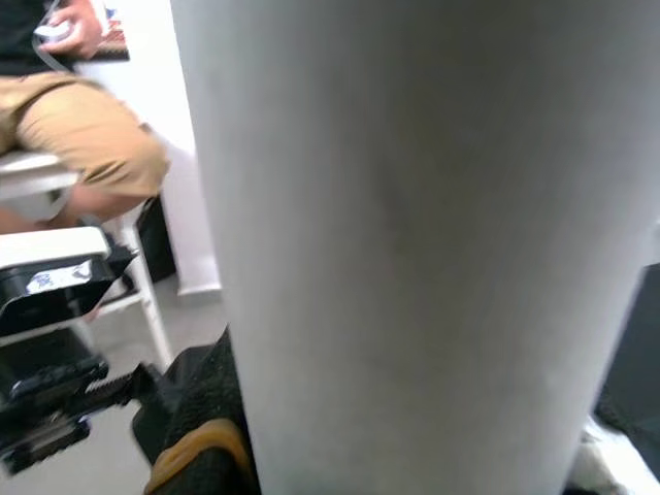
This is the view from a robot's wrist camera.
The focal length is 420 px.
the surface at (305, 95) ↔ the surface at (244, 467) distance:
2 inches
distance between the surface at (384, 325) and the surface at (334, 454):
1 inch
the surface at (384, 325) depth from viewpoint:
2 inches
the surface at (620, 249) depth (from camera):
2 inches
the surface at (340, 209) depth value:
2 inches
